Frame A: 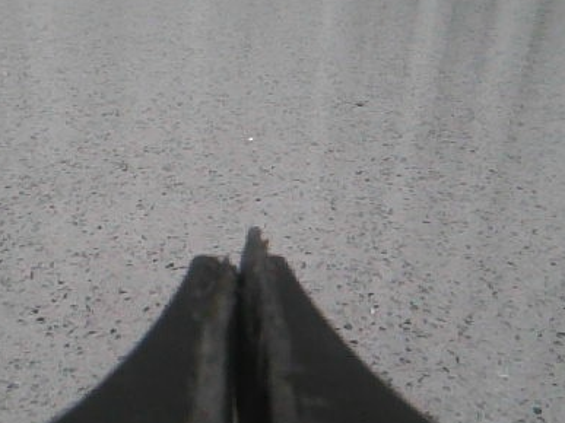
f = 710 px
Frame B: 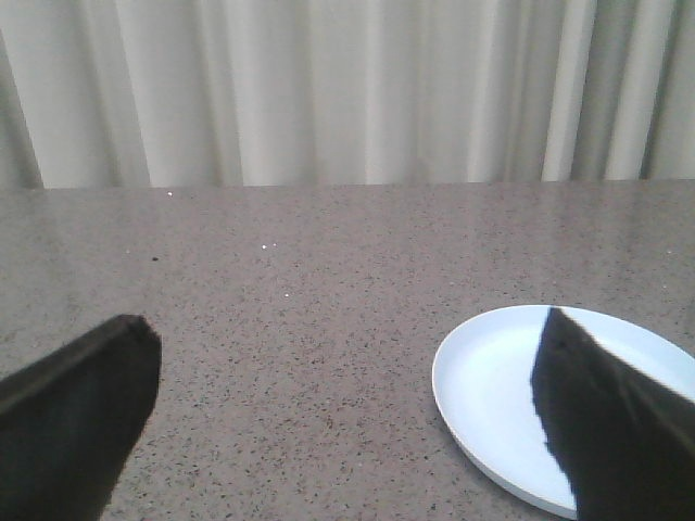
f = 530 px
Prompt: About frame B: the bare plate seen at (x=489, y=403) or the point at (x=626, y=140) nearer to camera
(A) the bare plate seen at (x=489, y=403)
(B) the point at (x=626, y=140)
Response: (A) the bare plate seen at (x=489, y=403)

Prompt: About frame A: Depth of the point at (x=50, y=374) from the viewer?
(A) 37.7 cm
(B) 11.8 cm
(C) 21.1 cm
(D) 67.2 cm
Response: (C) 21.1 cm

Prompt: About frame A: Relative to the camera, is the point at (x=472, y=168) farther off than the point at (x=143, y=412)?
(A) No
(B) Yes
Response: (B) Yes

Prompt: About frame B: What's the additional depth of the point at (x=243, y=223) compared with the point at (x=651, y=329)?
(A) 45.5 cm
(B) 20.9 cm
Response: (B) 20.9 cm

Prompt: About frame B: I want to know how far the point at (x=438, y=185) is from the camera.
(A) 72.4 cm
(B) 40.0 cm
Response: (A) 72.4 cm

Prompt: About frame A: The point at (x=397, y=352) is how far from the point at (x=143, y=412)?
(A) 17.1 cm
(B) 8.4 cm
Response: (A) 17.1 cm

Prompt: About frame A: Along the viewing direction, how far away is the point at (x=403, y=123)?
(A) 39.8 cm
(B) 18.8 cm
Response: (A) 39.8 cm

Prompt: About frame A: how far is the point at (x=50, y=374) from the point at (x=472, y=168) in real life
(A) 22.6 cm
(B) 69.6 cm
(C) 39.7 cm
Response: (A) 22.6 cm

